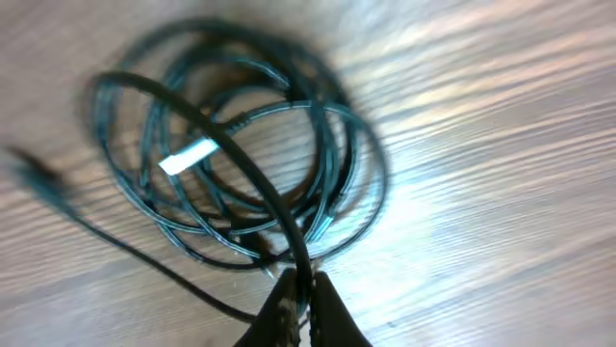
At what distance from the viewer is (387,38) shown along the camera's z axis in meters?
0.146

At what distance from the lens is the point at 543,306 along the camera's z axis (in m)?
0.233

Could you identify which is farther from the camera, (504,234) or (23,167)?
(504,234)

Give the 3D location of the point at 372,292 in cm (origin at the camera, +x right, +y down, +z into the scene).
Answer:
(4.5, 8.3, 22.0)

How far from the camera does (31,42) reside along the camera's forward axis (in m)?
0.141

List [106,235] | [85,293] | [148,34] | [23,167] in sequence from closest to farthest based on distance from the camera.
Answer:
[148,34], [23,167], [106,235], [85,293]

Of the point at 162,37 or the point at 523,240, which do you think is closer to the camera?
the point at 162,37

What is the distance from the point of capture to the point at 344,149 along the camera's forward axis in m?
0.170

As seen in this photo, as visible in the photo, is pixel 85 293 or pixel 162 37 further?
pixel 85 293

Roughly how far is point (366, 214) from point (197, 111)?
0.111 meters

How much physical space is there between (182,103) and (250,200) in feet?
0.211

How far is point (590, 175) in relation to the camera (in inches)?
7.21

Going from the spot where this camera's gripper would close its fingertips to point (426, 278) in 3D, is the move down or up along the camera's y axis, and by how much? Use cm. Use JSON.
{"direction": "down", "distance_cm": 3.8}

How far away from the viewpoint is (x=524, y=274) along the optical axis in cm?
21.7

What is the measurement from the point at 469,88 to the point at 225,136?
0.125 m

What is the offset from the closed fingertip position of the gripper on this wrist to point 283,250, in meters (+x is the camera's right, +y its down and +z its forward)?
(-0.015, 0.015, 0.104)

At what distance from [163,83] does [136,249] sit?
109mm

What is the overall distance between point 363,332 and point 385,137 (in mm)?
157

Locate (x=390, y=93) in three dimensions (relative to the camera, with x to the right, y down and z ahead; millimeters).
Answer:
(41, -41, 157)

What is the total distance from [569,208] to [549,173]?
3.4 cm

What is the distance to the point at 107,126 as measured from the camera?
15.9 centimetres

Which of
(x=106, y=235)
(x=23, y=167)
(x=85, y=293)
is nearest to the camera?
(x=23, y=167)

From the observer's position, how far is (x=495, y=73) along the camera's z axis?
0.155m

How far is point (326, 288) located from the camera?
78 millimetres

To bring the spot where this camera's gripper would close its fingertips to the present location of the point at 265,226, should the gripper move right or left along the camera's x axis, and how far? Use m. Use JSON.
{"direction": "left", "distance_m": 0.025}

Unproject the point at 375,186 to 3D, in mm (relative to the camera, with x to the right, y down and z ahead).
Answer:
(39, 7, 181)

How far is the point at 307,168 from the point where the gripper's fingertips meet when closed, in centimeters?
8.7
